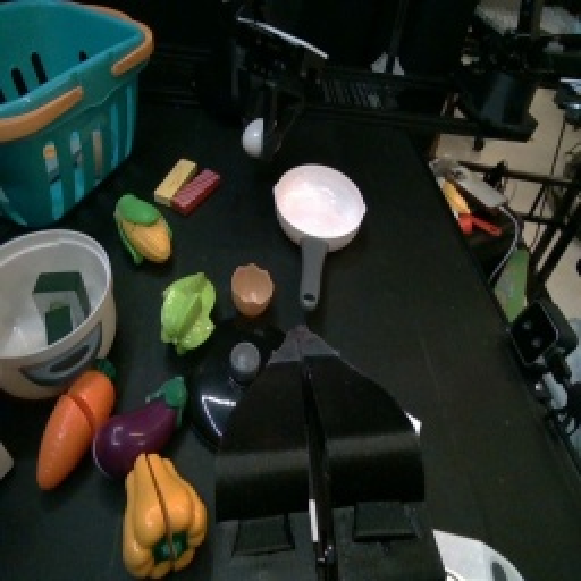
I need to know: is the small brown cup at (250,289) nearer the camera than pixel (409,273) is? Yes
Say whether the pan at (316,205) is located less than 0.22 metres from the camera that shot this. No
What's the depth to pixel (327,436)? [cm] Approximately 6.3 centimetres
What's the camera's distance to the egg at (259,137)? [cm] Approximately 43.5 centimetres
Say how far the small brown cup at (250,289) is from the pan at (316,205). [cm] Approximately 16.6 centimetres
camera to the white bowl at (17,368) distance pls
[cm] Approximately 25.7 centimetres
